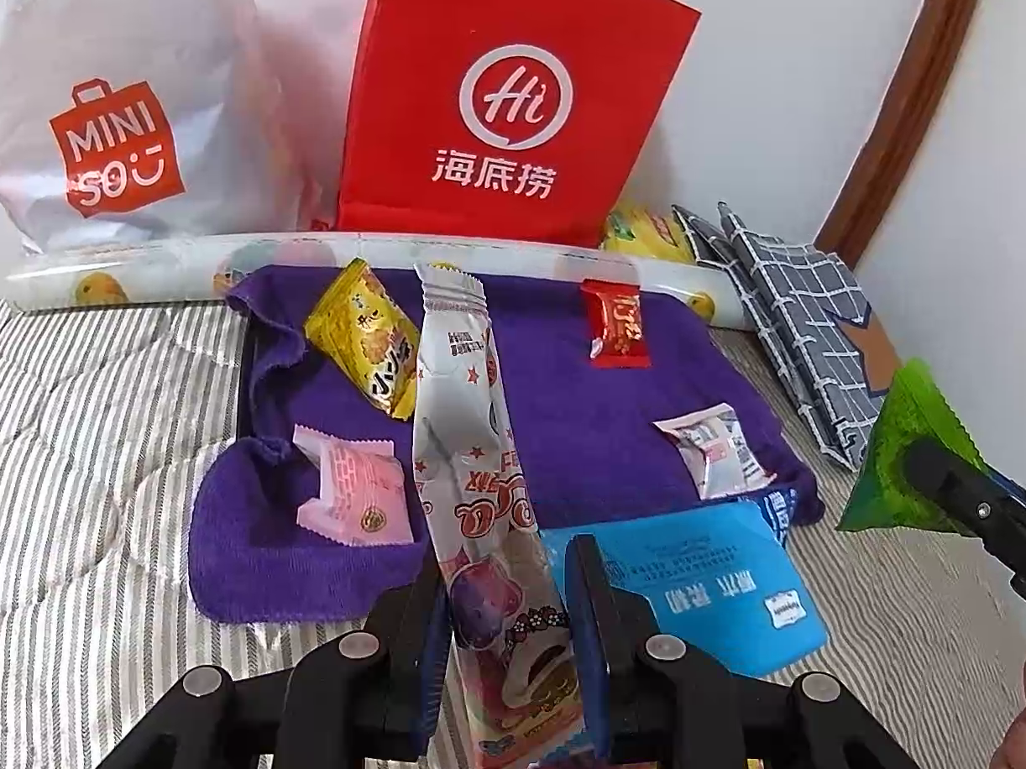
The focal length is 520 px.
- If an outpainting tool extended the scene outward past the red packet at (611, 301), away from the yellow packet at (359, 328), which border would grow, left or right? Format: JSON
- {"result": "right"}
- Using pixel coordinates with the origin at the top-left corner, does the yellow packet at (359, 328) have a smaller x value than the blue tissue pack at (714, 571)? Format: JSON
- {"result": "yes"}
- If the camera fired its flash, would the red packet at (611, 301) catch less of that light than the blue tissue pack? Format: JSON
- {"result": "yes"}
- Taking the top-left corner as the origin, which would have the minimum y pixel coordinate, the red packet at (611, 301) or the blue tissue pack? Format: JSON
- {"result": "the red packet"}
- Which is safer from a crop that removes the bottom part of the photo, the blue tissue pack or the red packet at (611, 301)? Format: JSON
- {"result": "the red packet"}
